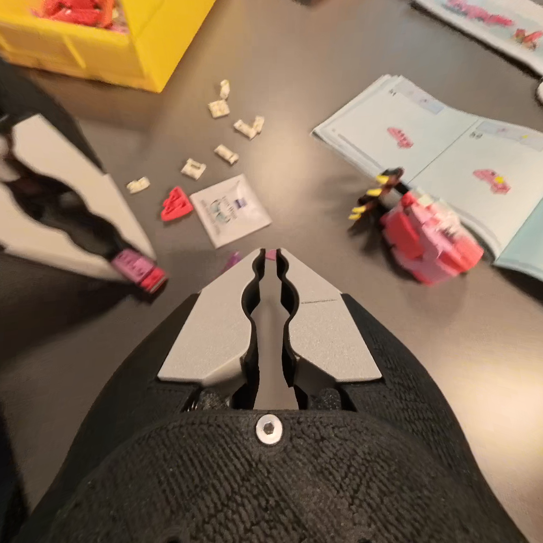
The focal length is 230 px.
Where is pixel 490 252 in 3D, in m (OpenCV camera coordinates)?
(0.173, -0.015, 0.180)

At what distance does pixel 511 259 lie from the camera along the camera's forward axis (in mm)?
179

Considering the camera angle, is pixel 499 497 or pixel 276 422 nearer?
pixel 276 422

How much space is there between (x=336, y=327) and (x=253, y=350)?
0.098 ft

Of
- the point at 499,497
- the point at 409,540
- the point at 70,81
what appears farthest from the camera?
the point at 70,81

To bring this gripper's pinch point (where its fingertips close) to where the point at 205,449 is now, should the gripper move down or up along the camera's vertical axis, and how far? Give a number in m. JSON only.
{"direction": "down", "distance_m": 0.050}

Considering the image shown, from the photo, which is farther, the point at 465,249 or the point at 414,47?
the point at 414,47

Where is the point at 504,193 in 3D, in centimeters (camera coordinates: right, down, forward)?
(18.9, -6.3, 18.5)

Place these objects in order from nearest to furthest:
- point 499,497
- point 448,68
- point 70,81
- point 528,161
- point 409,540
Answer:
point 409,540, point 499,497, point 528,161, point 70,81, point 448,68

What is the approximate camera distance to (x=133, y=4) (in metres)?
0.17

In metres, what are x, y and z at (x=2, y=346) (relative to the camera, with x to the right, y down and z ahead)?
(-0.185, 0.052, 0.156)

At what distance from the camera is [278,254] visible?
0.413 ft

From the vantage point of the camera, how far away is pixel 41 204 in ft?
0.64

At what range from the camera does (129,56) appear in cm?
19.2

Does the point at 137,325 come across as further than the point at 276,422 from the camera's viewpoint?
Yes

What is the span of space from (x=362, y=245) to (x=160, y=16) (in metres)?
0.27

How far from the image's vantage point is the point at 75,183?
139 millimetres

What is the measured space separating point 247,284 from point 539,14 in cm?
53.5

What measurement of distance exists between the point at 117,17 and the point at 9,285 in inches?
12.78

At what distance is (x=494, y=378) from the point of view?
15.6 centimetres

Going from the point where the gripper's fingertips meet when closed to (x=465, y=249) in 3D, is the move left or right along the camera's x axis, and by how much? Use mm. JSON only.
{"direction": "right", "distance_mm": 129}

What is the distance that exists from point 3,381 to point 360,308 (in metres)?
0.23

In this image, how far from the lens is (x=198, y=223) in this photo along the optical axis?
0.626 feet

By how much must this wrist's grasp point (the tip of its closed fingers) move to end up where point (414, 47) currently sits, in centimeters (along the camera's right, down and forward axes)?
(17.3, -25.6, 12.1)

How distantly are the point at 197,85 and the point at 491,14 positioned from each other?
0.39 metres

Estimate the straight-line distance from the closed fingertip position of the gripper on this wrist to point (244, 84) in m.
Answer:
0.21

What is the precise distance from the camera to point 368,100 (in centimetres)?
24.1
